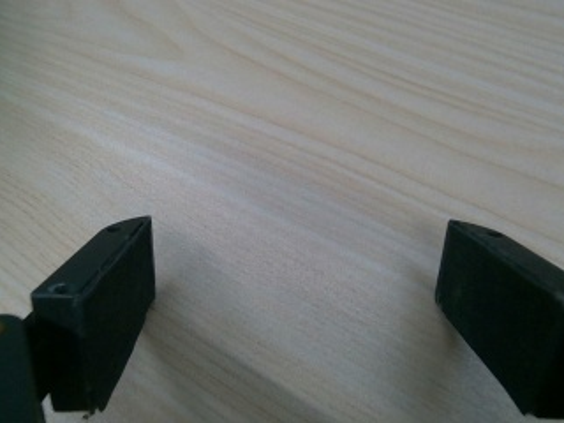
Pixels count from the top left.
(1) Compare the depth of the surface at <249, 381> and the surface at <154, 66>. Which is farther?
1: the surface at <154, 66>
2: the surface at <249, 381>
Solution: 1
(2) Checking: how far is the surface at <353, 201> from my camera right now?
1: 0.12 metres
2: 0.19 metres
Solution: 1
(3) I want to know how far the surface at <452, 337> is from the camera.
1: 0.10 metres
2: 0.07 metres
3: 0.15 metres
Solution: 1
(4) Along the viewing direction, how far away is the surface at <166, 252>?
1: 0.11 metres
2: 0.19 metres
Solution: 1
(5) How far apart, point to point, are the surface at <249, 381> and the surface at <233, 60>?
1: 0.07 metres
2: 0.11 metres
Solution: 2
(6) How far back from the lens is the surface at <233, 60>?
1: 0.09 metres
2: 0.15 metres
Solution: 2
